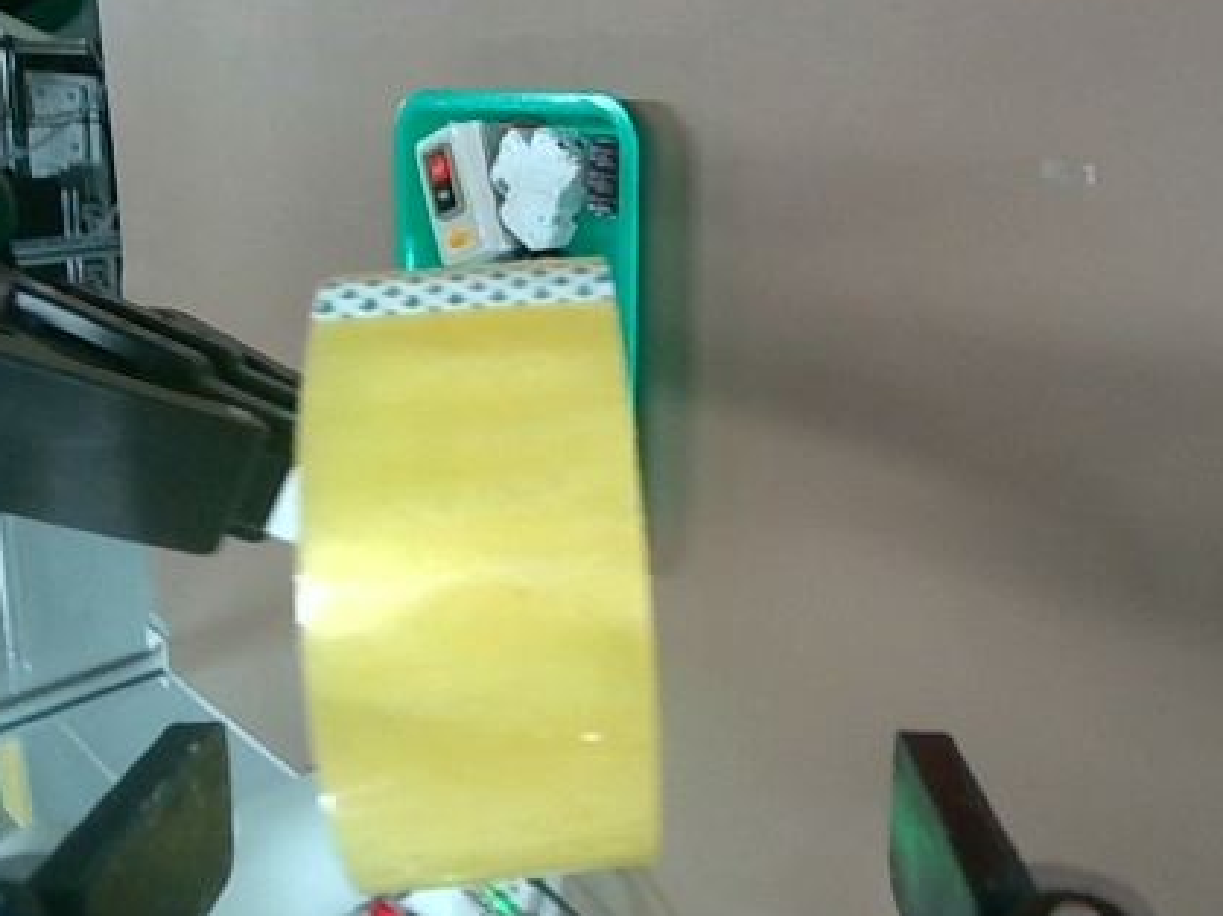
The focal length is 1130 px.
Find the distance between the tape at (474, 587) and the camera. Report lengths in inches.
=> 7.0 inches.
How much jaw opening does the tape at (474, 587) require? Report lengths in inches.
=> 2.1 inches.
What would a ruler say the tape at (474, 587) is, lengthwise? Report lengths in inches.
=> 4.2 inches.
